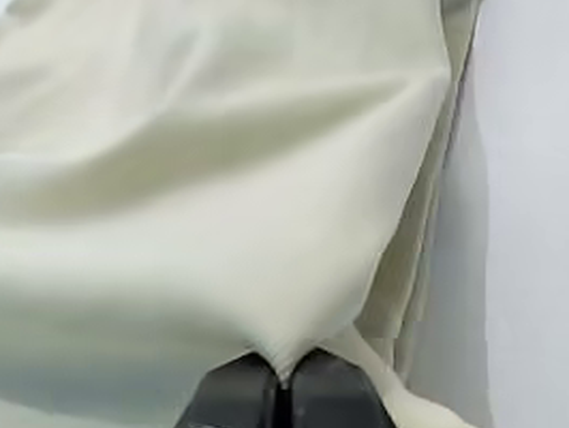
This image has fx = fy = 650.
Q: Estimate depth: the point at [377, 28].
A: 0.179 meters
Q: Estimate depth: the point at [277, 129].
A: 0.162 meters
Q: Estimate depth: the point at [309, 120].
A: 0.160 meters
Q: Estimate depth: the point at [65, 414].
A: 0.138 meters
